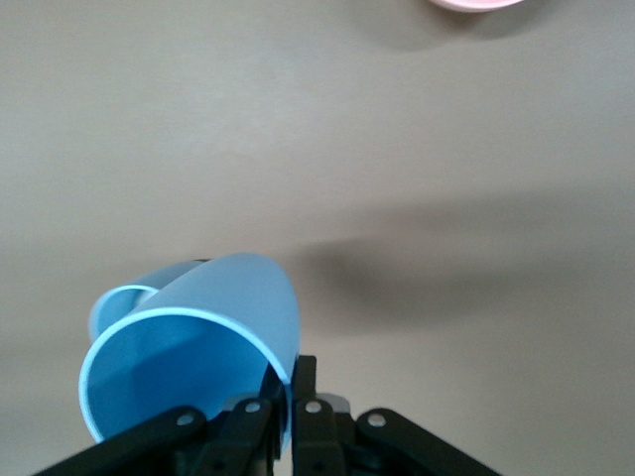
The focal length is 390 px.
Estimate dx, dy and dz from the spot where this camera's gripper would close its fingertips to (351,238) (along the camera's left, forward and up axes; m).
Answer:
(-0.040, 0.189, 0.061)

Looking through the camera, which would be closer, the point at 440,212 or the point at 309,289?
the point at 440,212

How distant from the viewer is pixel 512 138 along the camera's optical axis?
0.320 metres

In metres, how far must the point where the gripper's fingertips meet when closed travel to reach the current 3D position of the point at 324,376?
0.238

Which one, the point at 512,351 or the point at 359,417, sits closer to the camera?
the point at 359,417

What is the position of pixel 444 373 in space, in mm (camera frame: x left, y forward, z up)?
(-122, 375, -131)

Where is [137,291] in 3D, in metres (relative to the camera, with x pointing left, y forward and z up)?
(0.151, 0.317, -0.043)

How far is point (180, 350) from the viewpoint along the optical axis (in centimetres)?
20.3

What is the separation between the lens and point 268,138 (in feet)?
1.114

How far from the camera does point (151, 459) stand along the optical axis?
9.6cm

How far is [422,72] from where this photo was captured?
315 mm

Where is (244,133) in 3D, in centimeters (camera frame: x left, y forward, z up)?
(6.7, 34.1, 9.4)

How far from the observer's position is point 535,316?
0.353 metres

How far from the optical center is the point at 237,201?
0.356 meters

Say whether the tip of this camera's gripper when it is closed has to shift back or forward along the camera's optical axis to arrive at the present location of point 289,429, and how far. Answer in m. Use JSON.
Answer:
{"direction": "back", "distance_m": 0.024}

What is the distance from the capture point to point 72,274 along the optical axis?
39.0 centimetres

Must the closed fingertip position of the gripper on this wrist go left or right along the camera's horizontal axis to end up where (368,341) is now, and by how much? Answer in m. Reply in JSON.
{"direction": "right", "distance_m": 0.058}

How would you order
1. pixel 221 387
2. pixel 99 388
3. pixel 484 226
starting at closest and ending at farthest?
pixel 99 388 < pixel 221 387 < pixel 484 226

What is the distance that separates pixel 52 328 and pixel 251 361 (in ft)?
1.049

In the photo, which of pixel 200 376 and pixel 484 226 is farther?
pixel 484 226

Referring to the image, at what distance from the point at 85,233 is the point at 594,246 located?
1.559ft

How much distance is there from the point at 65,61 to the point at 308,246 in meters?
0.274

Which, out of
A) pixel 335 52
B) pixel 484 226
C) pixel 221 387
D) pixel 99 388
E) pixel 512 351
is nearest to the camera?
pixel 99 388

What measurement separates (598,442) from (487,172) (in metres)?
0.294

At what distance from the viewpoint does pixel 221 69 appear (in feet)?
1.083

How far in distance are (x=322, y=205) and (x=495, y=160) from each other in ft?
0.502

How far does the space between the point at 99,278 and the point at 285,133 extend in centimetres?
24.0
